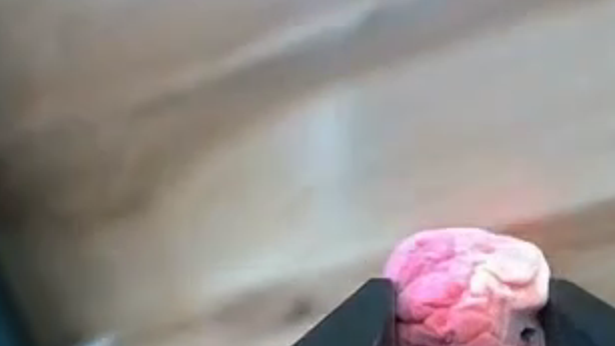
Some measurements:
Query: Give me the direct distance from the surface at (461, 93) to the surface at (295, 157). Answer in a sentence.
Result: Taking depth into account, the surface at (461, 93) and the surface at (295, 157) are 35 millimetres apart.
Query: Where along the depth axis is the surface at (425, 253), counting from the camera? Answer in a sentence.
Result: The distance from the camera to the surface at (425, 253) comes out to 102 millimetres.
Query: Could you tell me how far apart the surface at (457, 181) and the surface at (375, 49) really are? Answer in a sentence.
Result: The real-world distance between the surface at (457, 181) and the surface at (375, 49) is approximately 27 millimetres.
Query: Can you tell how far the surface at (461, 93) is from the camera? Answer in a sentence.
Result: From the look of it, the surface at (461, 93) is 109 millimetres from the camera.
Query: Say whether the surface at (111, 293) sits closer to the lens than the surface at (295, 157) does. Return a boolean.
Result: False
Query: Please tell me the depth of the surface at (457, 181) as seen from the camera. Tell me briefly.
Result: The depth of the surface at (457, 181) is 114 millimetres.
